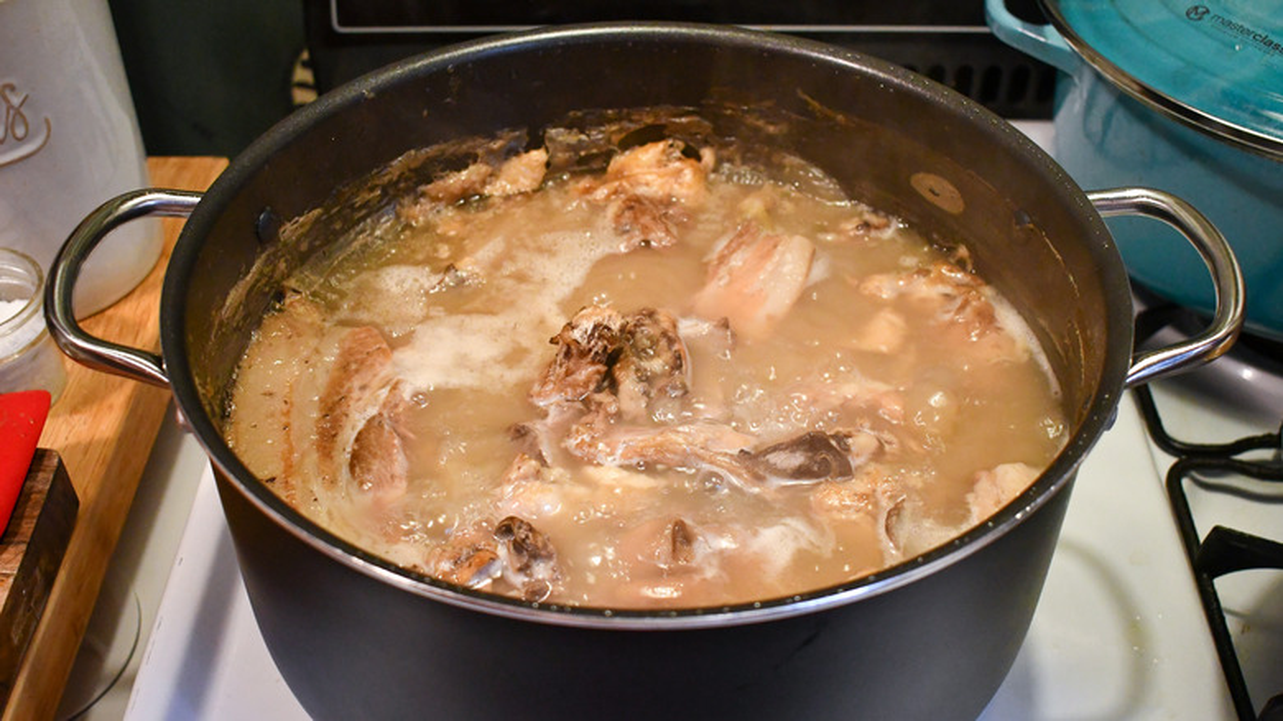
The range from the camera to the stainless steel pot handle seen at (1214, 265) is 55.7 centimeters.
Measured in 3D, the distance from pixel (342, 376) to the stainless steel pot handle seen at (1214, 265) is 30.5 centimeters.
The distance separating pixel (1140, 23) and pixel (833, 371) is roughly 18.5 centimeters.
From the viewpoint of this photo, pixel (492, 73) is 67.8 centimeters away.
